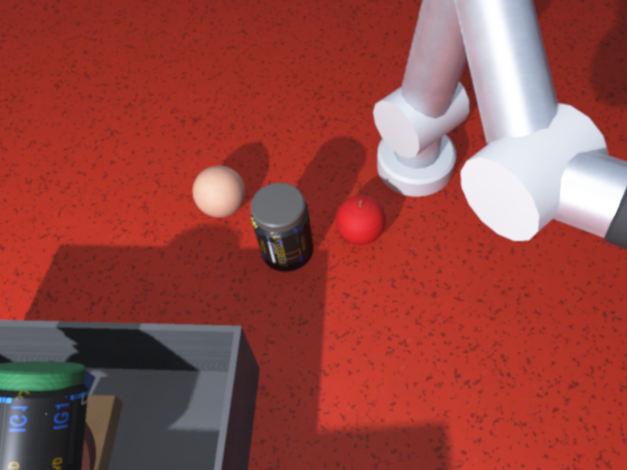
* **distance from camera to the ball near x=218, y=191:** 0.752 metres.
* **viewer distance to the jar near x=282, y=227:** 0.666 metres.
* **pixel x=417, y=159 camera range:** 0.765 metres.
